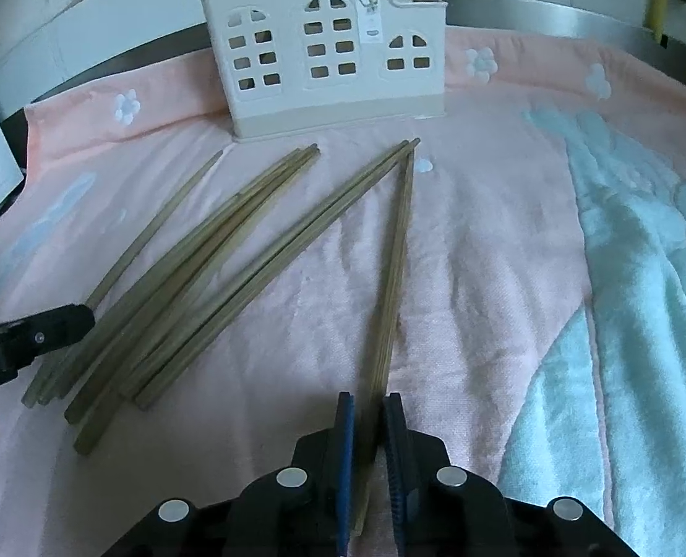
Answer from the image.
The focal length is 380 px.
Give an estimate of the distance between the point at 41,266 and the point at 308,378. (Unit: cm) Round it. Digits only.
25

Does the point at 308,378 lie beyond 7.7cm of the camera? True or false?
true

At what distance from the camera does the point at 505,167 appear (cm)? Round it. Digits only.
24

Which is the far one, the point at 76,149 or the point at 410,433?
point at 76,149

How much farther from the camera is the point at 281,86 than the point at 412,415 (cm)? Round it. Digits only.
16

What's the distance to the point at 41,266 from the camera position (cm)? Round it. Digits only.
23

